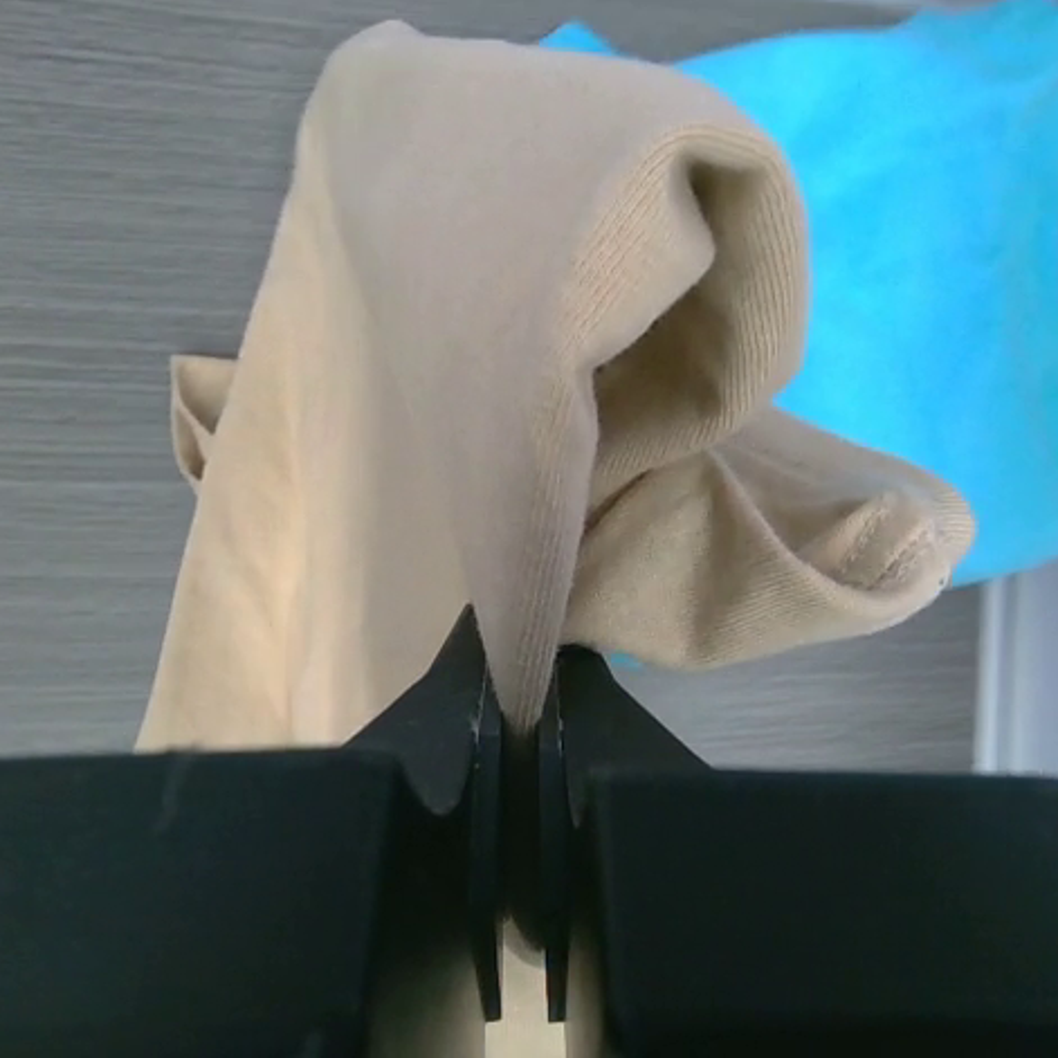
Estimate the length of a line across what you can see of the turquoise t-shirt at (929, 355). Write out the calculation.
Real size ≈ 20.5 cm
Endpoints: (876, 33), (967, 583)
Size in the image = √((967 - 876)² + (583 - 33)²) = 557 px
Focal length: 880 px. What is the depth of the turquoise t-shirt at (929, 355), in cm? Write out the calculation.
Distance from the camera = focal length · real size / size in the image = 880 · 20.5 / 557 = 32.4 cm
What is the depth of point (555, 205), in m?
0.099
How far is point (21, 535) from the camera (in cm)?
28.6
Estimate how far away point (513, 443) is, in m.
0.101
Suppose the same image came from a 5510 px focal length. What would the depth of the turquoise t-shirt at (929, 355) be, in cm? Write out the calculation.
Distance from the camera = focal length · real size / size in the image = 5510 · 20.5 / 557 = 202.8 cm
